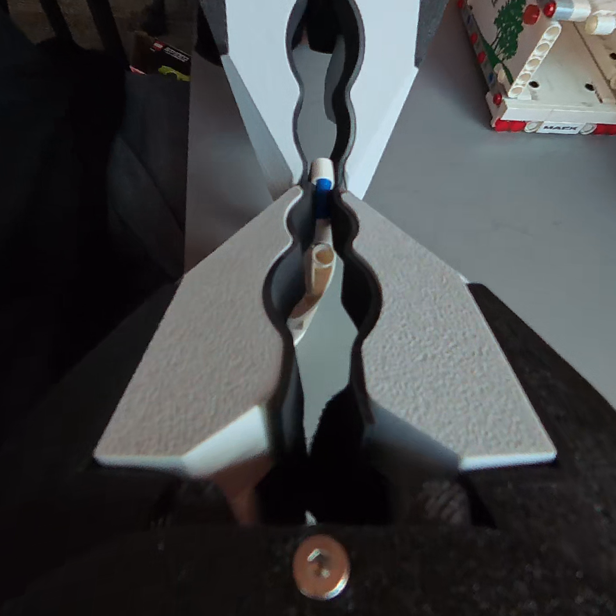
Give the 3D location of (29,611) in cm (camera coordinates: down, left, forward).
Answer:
(2.9, 2.7, 5.2)

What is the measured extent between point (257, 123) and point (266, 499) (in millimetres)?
126

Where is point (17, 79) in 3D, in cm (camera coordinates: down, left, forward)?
(-12.7, 15.9, 25.0)

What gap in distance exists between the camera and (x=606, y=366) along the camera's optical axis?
0.649ft

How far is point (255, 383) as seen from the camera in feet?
0.254

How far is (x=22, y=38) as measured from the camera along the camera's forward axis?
10.34 inches

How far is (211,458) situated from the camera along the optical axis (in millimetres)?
69

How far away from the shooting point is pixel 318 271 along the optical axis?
0.474 ft

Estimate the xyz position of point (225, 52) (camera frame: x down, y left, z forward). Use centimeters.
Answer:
(-8.0, 2.5, 13.8)

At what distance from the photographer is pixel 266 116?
0.143 meters

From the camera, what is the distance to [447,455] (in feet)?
0.220

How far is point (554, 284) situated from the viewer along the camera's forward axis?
0.207m

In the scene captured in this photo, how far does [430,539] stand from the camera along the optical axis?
0.181 ft
